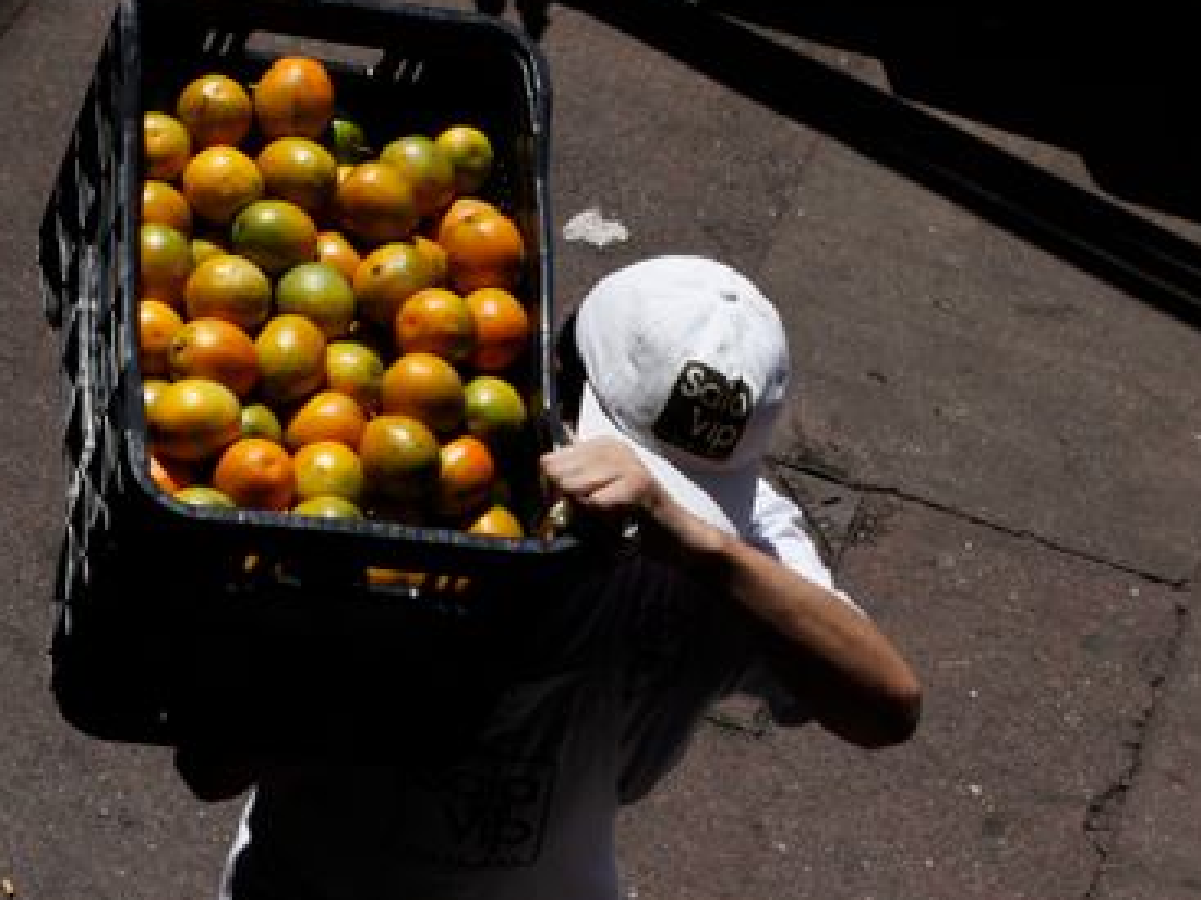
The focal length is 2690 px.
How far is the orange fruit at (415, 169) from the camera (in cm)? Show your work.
Endpoints: (391, 141), (442, 212)
Physical span ≈ 11.3 cm
Span in the image = √((442 - 391)² + (212 - 141)²) = 87 px
Distance from the camera = focal length × physical span / span in the image = 2690 × 11.3 / 87 = 349.4 cm
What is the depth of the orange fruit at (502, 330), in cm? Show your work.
Endpoints: (494, 287), (494, 373)
Physical span ≈ 10.7 cm
Span in the image = 373 - 287 = 86 px
Distance from the camera = focal length × physical span / span in the image = 2690 × 10.7 / 86 = 334.7 cm
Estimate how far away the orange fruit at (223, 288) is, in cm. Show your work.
Endpoints: (184, 292), (272, 292)
Physical span ≈ 10.8 cm
Span in the image = 272 - 184 = 88 px
Distance from the camera = focal length × physical span / span in the image = 2690 × 10.8 / 88 = 330.1 cm
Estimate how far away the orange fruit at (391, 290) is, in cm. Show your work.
Endpoints: (353, 283), (439, 283)
Physical span ≈ 10.7 cm
Span in the image = 439 - 353 = 86 px
Distance from the camera = focal length × physical span / span in the image = 2690 × 10.7 / 86 = 334.7 cm
